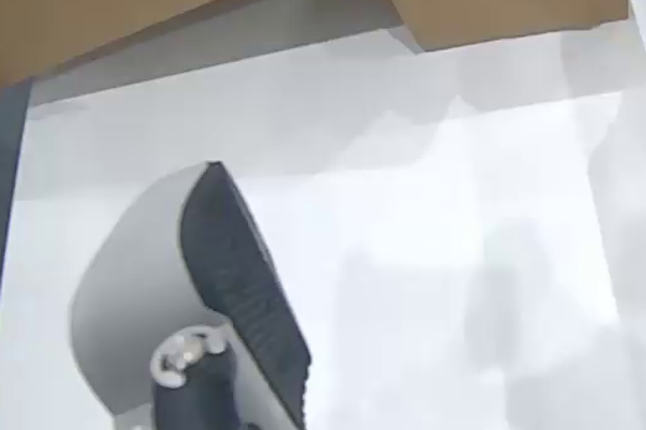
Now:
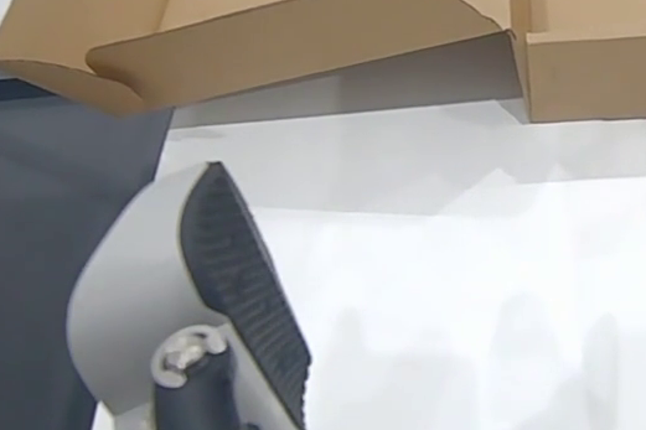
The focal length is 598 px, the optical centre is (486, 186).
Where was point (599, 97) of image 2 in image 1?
[492, 12]
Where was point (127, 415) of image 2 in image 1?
on the gripper
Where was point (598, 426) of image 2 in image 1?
[509, 394]
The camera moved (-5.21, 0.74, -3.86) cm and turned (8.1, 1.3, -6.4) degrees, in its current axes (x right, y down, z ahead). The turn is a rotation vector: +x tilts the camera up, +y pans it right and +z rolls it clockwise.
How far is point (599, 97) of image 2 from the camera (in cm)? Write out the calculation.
In image 1: (492, 12)
Lens distortion: small
Without the rotation = (492, 12) rotated by (-8.1, -1.3, 6.4) degrees = (493, 101)
Shift in x = 493 - 599 = -106 px
Pixels from centre = 493 - 486 = 7 px
Depth = (focal length × move right - pixels from centre × move ahead) / shift = (598 × (-5.21) - 7 × (-3.86)) / (-106) = (-3115.58 - (-27.02)) / (-106) = -3088.56 / (-106) = 29.1 cm
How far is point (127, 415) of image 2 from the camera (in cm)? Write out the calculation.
In image 1: it moves with the camera, so can't triangulate
Estimated depth ≈ 8.7 cm
